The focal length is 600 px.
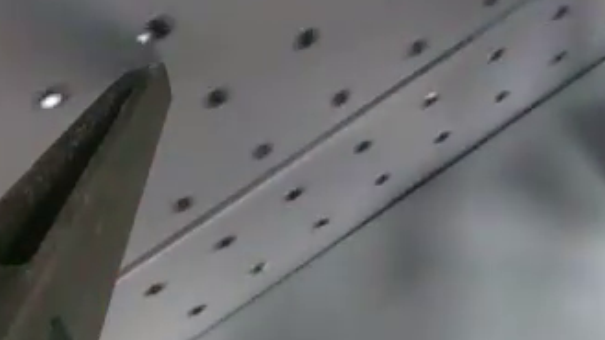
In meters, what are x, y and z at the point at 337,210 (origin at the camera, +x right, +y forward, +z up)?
(0.012, 0.200, -0.013)

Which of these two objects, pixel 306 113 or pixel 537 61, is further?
pixel 537 61

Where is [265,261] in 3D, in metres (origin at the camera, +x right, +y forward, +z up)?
(-0.011, 0.202, -0.030)

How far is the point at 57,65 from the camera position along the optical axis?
4.65 inches

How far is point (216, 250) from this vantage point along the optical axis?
185mm

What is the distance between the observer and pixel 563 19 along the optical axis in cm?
18.2

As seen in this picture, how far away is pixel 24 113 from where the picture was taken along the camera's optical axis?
4.82 inches

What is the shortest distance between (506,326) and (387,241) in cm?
4.8

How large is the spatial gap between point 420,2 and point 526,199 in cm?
8.7

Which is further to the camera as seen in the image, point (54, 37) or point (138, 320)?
point (138, 320)

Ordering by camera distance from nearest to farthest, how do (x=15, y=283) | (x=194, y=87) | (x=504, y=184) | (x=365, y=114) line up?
(x=15, y=283), (x=194, y=87), (x=365, y=114), (x=504, y=184)

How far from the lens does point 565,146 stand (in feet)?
0.668

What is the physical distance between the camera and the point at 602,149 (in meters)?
0.199

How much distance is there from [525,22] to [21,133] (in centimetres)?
13.8

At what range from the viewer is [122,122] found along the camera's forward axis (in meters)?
0.109

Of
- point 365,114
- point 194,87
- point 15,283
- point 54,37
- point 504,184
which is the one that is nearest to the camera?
point 15,283

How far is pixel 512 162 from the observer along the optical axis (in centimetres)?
20.7

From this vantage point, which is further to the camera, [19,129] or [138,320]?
[138,320]

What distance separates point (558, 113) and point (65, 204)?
17.4 cm

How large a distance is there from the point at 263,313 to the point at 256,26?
0.114 metres

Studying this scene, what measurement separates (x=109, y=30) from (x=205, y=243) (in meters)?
0.079

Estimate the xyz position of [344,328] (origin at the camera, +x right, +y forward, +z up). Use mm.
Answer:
(15, 201, -51)

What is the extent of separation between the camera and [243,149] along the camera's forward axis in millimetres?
159
